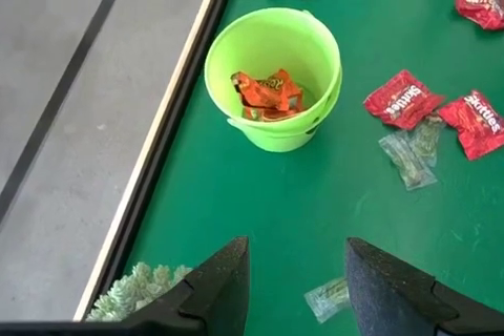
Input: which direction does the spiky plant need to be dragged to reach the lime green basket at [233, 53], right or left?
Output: right
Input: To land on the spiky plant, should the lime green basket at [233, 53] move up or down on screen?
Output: down
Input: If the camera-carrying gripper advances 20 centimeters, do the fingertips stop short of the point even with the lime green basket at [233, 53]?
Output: yes
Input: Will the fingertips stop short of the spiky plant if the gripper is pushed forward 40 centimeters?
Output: no
